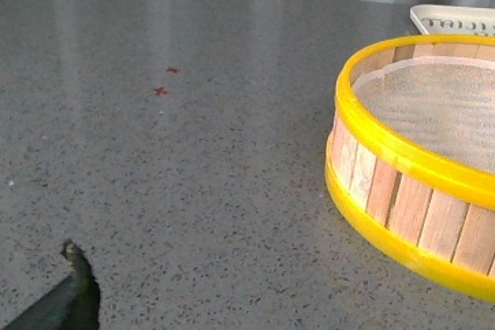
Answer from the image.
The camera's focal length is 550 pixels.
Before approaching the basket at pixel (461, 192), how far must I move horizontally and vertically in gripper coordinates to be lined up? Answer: right: 8.6 centimeters; down: 6.3 centimeters
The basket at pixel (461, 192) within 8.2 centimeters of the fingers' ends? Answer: nope
